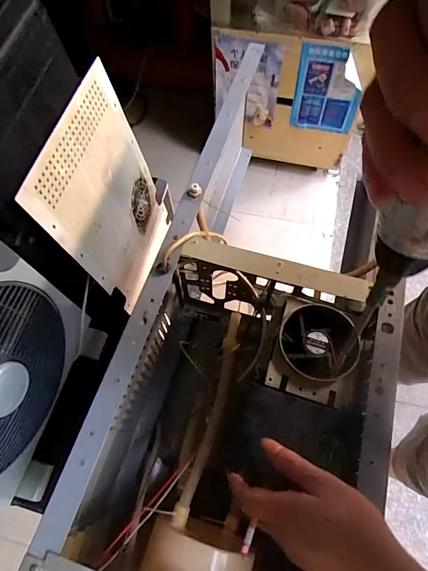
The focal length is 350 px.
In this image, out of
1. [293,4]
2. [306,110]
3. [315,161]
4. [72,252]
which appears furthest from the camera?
[315,161]

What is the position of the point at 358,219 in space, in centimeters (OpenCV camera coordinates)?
(30.4, -13.8, 74.6)

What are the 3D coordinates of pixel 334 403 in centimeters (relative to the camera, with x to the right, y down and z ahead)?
(13.2, 12.9, 38.9)

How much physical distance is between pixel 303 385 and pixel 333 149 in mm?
1142

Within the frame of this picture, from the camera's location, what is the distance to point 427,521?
1.066 meters

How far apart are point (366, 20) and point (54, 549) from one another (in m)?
1.282

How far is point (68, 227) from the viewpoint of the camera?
574mm

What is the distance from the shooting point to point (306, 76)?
107.2cm

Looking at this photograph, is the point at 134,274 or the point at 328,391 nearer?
the point at 328,391

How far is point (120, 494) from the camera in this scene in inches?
21.15

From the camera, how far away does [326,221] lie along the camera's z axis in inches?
53.80

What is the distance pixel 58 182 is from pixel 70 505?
0.432 metres

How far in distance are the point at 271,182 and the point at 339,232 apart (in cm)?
37.1

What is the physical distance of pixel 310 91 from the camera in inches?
44.18

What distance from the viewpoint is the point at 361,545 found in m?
0.277

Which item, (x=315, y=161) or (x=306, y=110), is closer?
(x=306, y=110)

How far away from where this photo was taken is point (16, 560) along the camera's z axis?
93.2 centimetres

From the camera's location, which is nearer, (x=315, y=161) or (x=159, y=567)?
(x=159, y=567)

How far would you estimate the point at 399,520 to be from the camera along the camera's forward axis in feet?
3.540

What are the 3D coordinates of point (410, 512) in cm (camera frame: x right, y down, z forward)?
(59.8, 68.9, 107.9)

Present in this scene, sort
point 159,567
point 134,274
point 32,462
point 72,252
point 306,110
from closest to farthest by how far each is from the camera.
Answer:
point 159,567 < point 72,252 < point 32,462 < point 134,274 < point 306,110

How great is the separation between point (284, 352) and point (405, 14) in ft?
1.141

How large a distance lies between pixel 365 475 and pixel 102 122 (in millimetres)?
649
